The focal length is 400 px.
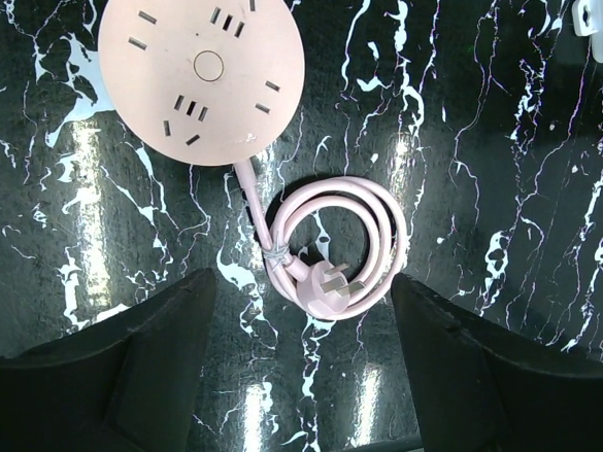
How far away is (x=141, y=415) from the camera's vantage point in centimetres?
8.5

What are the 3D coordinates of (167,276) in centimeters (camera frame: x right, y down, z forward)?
(-8.5, 3.2, 25.7)

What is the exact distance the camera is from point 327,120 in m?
0.257

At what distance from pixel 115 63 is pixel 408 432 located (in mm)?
375

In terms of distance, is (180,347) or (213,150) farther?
(213,150)

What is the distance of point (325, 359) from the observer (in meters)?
0.315

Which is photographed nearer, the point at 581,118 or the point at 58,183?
the point at 58,183

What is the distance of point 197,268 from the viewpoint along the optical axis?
0.857ft

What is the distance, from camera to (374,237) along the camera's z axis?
28.4 centimetres

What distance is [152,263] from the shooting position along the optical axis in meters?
0.251

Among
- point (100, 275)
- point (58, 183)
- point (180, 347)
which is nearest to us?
point (180, 347)

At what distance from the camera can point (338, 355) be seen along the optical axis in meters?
0.317

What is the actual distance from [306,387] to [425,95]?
23.7cm

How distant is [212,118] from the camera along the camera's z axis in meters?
0.208

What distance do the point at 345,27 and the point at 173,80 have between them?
112mm

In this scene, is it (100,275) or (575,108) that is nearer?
(100,275)

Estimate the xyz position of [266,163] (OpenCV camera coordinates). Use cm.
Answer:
(-2.2, -3.9, 25.3)

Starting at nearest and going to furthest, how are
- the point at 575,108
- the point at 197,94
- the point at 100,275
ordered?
1. the point at 197,94
2. the point at 100,275
3. the point at 575,108

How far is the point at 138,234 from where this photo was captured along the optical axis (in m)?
0.244

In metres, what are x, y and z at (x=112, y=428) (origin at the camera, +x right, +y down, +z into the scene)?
(-0.034, 0.037, 0.072)

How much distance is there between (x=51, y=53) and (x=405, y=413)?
0.375 metres

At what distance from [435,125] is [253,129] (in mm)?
138

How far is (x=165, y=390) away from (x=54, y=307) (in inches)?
7.30
